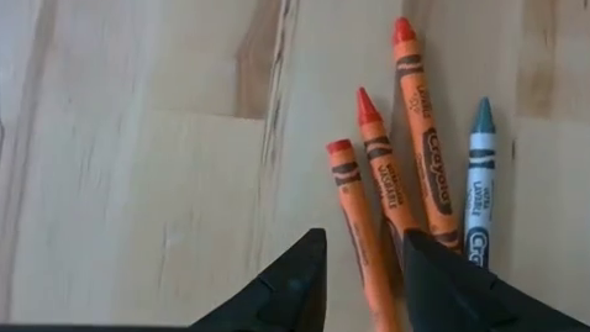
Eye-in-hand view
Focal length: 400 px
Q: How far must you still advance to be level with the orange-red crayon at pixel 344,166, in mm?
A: 30 millimetres
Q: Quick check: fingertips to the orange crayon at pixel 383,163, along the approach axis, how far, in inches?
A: 1.2 inches
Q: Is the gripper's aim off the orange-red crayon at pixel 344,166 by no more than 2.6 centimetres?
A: yes
